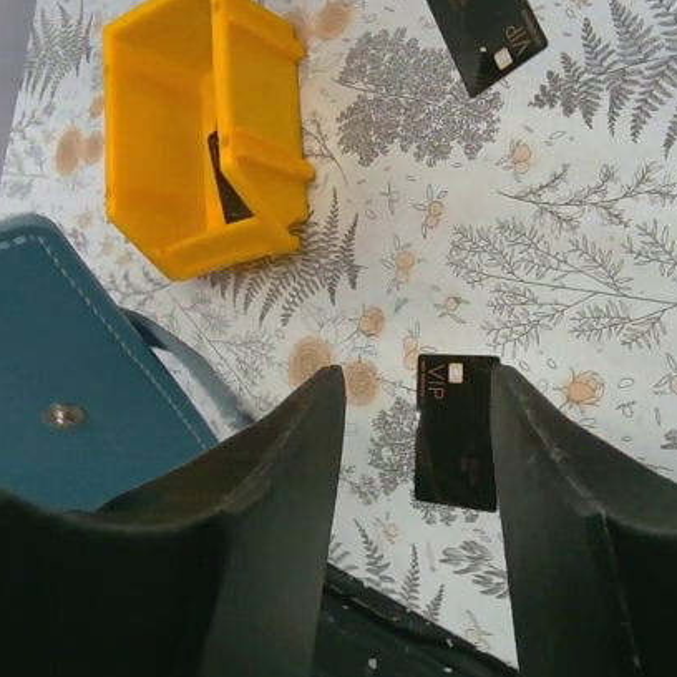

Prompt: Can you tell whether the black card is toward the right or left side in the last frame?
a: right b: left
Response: a

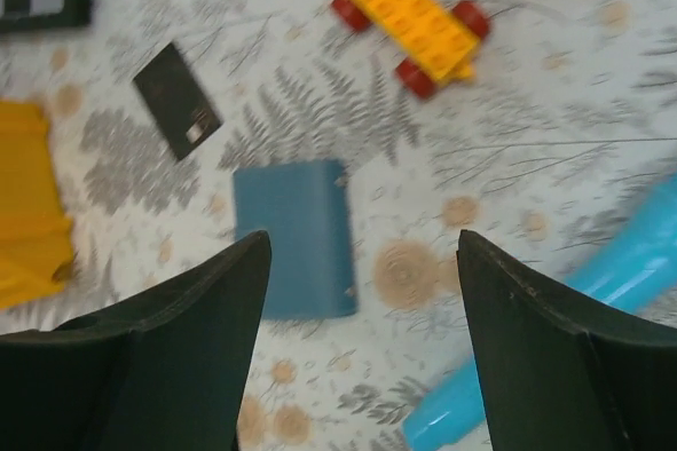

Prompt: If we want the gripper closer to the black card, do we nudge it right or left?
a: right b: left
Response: b

